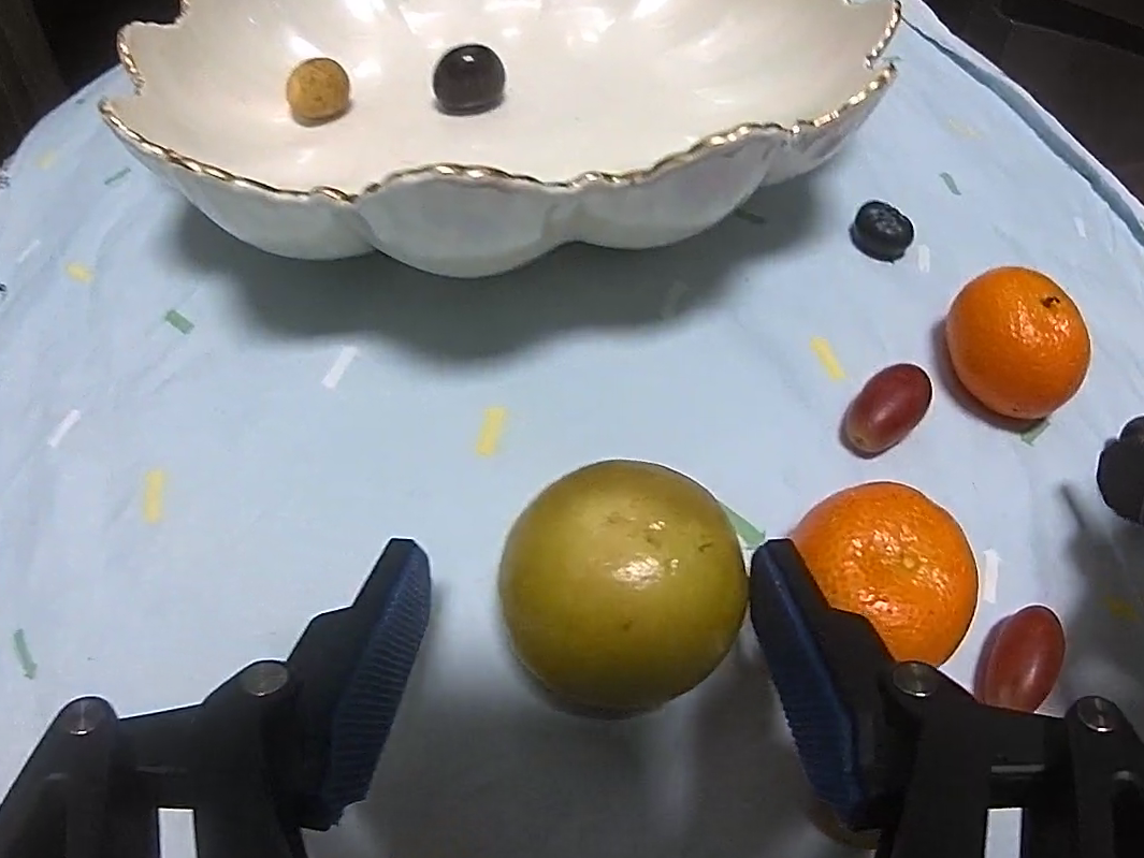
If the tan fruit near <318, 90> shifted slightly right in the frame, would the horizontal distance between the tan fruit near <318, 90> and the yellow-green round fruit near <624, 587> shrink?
yes
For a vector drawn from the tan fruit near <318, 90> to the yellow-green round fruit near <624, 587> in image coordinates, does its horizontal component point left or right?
right
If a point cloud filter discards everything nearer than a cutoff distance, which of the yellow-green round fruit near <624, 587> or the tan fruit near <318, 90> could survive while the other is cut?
the tan fruit
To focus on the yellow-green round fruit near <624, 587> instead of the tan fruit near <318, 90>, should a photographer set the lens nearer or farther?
nearer
